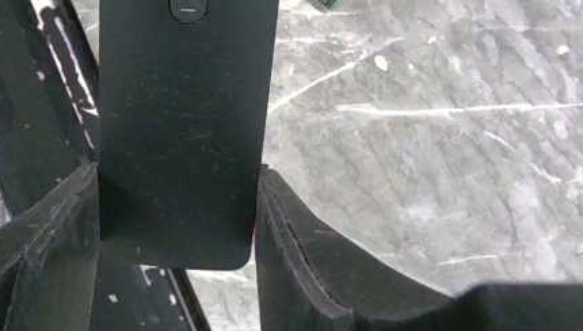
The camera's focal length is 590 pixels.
If you measured from the camera, would point (x=237, y=106) or point (x=25, y=320) be closer? Tell me briefly.
Of point (x=237, y=106) and point (x=25, y=320), nearest the camera position is point (x=25, y=320).
Can you tell how far point (x=247, y=236) is from the camera (cm)? Tell me briefly.
Along the camera's viewing axis, point (x=247, y=236) is 14.6 centimeters out.
the depth at point (x=557, y=139) (cm)? Tell me briefly.
The z-distance from the camera to point (x=557, y=139) is 32.5 centimeters.
Need the farther of point (x=471, y=56) and point (x=73, y=322) from the camera. Tell me briefly.
Of point (x=471, y=56) and point (x=73, y=322), the more distant from the viewpoint is point (x=471, y=56).
From where this photo was taken, how far away is point (x=308, y=128) (cm)? Tell me briefly.
The camera is separated from point (x=308, y=128) by 30.5 centimeters.
